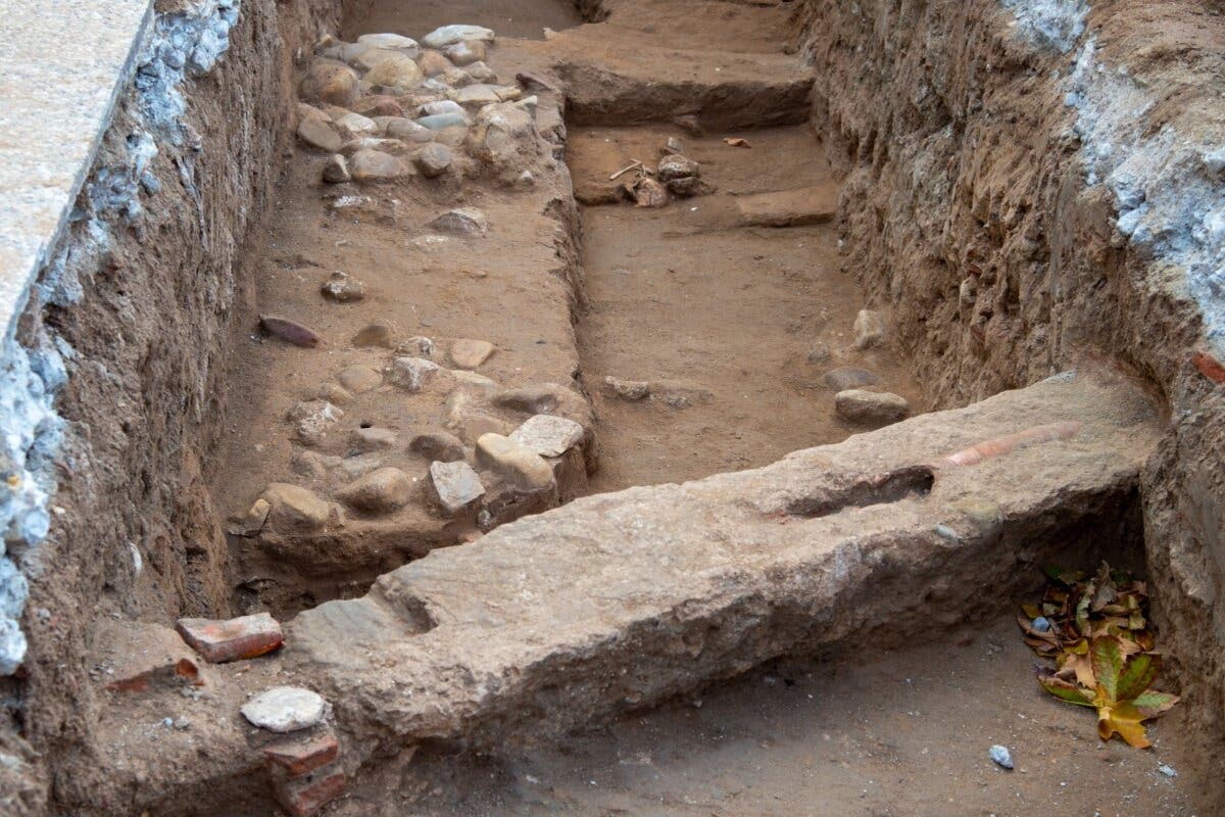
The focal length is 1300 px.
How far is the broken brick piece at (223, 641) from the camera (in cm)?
215.4
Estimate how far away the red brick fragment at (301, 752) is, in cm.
197.2
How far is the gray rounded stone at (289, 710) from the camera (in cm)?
200.8
